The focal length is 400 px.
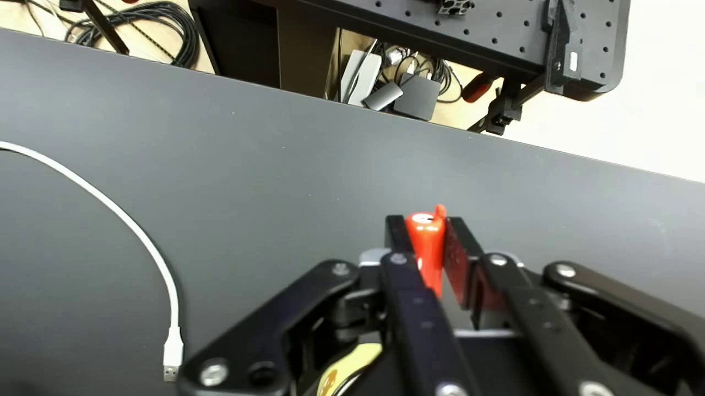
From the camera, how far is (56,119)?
32.3 centimetres

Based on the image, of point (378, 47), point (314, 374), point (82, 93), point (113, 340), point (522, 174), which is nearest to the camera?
point (314, 374)

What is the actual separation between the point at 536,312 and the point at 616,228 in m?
0.358

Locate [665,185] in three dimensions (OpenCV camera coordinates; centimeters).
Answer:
(30.9, -1.4, 40.2)

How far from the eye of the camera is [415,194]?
36.1 cm

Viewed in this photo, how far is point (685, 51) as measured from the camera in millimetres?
1465

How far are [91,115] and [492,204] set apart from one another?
351 mm

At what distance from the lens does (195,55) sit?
1.150m

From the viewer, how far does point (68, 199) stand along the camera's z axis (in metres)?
0.316

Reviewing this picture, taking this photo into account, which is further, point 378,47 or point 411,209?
point 378,47

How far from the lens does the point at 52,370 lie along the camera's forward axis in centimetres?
29.8

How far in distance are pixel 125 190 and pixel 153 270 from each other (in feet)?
0.224

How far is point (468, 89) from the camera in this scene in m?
0.577

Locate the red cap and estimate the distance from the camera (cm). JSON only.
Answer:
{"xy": [427, 237], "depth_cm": 16.2}

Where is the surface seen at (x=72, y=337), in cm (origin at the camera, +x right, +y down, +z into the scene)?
(-21.0, 10.3, 30.3)

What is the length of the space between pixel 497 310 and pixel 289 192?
256 mm

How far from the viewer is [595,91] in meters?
0.421

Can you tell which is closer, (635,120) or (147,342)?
(147,342)
